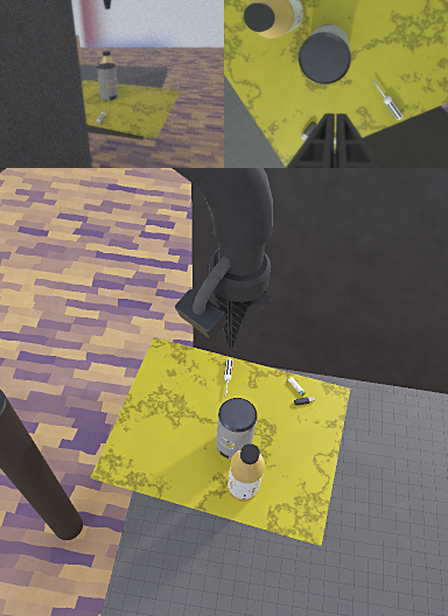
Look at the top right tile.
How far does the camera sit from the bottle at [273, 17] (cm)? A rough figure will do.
about 26 centimetres

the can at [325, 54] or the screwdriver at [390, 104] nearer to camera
the can

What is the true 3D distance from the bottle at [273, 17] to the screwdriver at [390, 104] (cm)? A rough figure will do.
about 26 centimetres

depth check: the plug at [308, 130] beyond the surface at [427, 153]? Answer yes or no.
no

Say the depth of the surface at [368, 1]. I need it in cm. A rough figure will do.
about 39 centimetres

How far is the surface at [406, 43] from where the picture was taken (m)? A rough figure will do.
about 0.41 metres

